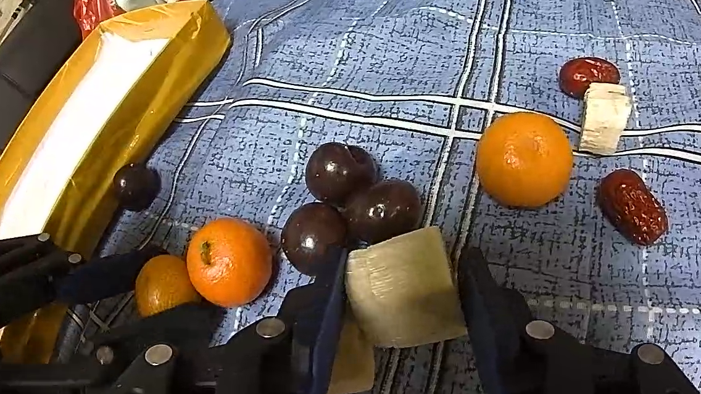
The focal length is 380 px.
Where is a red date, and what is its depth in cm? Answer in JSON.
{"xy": [627, 201], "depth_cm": 11.7}
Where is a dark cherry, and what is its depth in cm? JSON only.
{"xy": [339, 170], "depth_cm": 14.4}
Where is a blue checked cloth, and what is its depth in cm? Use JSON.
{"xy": [394, 39], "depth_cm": 20.2}
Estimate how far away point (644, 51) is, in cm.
17.0
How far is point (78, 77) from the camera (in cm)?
30.7
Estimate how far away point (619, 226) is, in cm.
12.0
